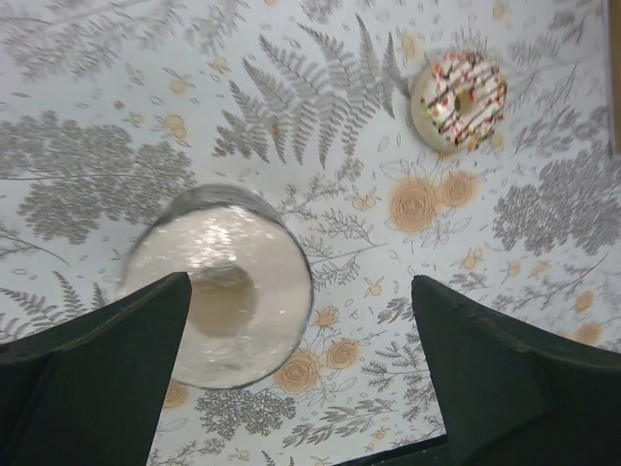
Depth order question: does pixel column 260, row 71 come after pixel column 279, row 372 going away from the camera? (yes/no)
no
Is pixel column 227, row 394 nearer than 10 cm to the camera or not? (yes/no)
no
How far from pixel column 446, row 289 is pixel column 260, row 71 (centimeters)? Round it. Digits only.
21
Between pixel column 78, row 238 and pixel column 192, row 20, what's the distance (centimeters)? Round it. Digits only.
17
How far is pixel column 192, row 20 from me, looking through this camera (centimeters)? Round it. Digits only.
25
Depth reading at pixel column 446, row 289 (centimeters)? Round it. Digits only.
12
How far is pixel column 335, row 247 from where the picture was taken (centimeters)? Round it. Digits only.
31
